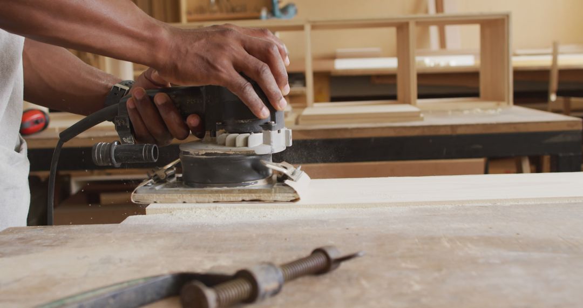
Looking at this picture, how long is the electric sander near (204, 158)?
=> 35.8 centimetres
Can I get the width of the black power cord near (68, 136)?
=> 0.8 centimetres
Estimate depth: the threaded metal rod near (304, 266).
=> 90.7 centimetres
